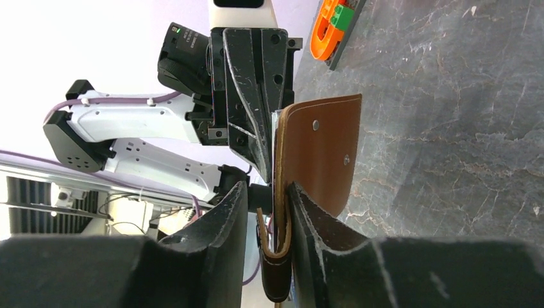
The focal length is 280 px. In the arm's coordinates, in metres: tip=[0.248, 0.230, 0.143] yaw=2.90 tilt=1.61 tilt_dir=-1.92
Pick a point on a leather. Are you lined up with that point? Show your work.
Leather: pixel (316, 152)
Spot straight below the gripper: (464, 230)
Offset right in the picture ≈ 0.010 m, ignoring height (the point only appears left of the landing spot because of the viewpoint)
Offset up in the picture ≈ 0.026 m
Picture right, in the arm's axes = (cos(yaw), sin(yaw)) = (cos(2.90), sin(2.90)) = (-0.971, 0.239)
Picture up, in the arm's axes = (-sin(yaw), cos(yaw)) = (-0.239, -0.971)
Move = offset right * picture right + offset up * picture up = 0.010 * (-0.971, 0.239) + 0.026 * (-0.239, -0.971) = (-0.016, -0.023) m
Target = tip + move = (0.248, 0.230) + (-0.016, -0.023) = (0.232, 0.207) m
Length of the move = sqrt((-0.016)^2 + (-0.023)^2) = 0.028 m
Lined up (within 0.02 m)? 0.028 >= 0.02, so no
